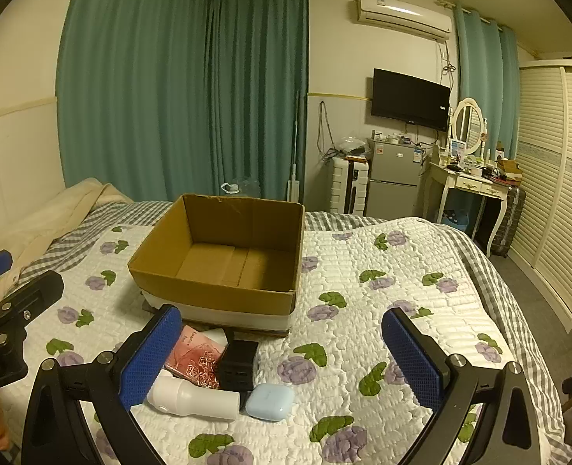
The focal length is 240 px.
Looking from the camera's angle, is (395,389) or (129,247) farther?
(129,247)

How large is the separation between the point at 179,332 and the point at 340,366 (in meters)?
0.218

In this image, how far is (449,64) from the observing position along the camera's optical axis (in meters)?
1.399

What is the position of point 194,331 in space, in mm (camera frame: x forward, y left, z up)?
(265, 113, -122)

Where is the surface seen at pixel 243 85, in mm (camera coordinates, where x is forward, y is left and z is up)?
(1903, 390, 1357)

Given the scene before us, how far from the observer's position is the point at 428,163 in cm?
177.4

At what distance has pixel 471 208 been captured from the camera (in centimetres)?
179.0

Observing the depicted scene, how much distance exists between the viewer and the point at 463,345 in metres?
0.203

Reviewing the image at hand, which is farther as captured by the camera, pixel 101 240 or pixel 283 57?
pixel 283 57

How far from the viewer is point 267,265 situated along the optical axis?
0.420 m

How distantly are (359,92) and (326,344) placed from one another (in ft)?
6.759

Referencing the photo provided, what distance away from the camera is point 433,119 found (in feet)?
5.308

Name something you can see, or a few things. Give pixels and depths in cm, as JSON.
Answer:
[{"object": "pink patterned case", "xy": [197, 356], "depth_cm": 24.0}, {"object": "black charger block", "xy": [238, 365], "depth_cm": 22.8}, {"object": "pale blue earbud case", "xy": [269, 401], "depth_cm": 20.3}]

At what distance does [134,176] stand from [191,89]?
94.6cm

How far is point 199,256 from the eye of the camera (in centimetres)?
42.6

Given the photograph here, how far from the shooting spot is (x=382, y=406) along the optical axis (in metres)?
0.181

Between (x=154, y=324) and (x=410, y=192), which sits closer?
(x=154, y=324)

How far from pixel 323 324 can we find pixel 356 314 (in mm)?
49
